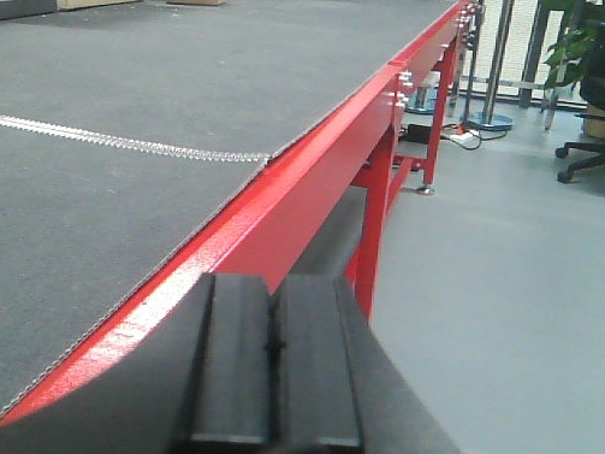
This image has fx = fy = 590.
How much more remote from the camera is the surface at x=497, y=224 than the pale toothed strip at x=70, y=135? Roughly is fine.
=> 73 inches.
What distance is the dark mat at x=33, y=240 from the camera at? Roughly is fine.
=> 17 inches.
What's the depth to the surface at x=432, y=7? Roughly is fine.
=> 86 inches.
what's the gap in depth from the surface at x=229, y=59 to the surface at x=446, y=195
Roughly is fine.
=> 66 inches.
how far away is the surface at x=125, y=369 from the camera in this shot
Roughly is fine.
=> 3 inches.
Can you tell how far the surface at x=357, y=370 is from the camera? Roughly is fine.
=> 4 inches.
